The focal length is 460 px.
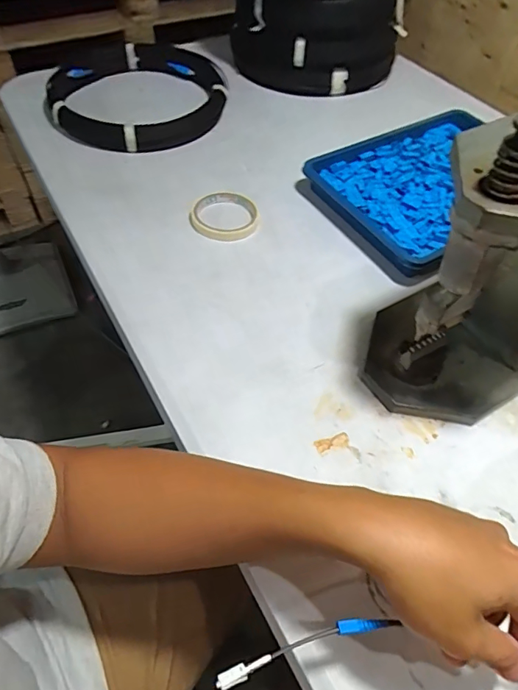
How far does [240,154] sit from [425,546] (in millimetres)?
676

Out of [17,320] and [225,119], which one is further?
[17,320]

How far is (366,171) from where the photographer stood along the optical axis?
2.185 feet

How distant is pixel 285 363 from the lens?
484 mm

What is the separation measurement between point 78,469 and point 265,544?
146 mm

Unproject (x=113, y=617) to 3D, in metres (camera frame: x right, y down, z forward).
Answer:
(-0.142, 0.267, 0.452)

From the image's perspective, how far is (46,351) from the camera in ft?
4.29

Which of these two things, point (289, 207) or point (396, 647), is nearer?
point (396, 647)

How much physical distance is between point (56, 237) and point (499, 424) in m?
1.53

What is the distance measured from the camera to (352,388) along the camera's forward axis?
47.3 centimetres

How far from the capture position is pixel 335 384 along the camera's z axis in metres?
0.47

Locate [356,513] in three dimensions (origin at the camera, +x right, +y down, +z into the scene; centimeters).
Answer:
(5.9, 10.2, 27.9)

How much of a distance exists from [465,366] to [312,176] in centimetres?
34.2

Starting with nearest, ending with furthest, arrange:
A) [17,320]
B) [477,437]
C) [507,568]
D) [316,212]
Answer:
[507,568]
[477,437]
[316,212]
[17,320]

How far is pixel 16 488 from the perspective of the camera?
0.952ft

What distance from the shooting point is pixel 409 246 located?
0.58m

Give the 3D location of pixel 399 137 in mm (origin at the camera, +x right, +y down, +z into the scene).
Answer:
(214, -315, 701)

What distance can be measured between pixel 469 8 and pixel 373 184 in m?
0.53

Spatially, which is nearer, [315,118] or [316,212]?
[316,212]

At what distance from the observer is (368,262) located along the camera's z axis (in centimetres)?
57.6

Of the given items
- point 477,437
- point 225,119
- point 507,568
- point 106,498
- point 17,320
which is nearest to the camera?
point 507,568

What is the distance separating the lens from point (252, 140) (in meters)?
0.78

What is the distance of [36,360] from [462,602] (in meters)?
1.29
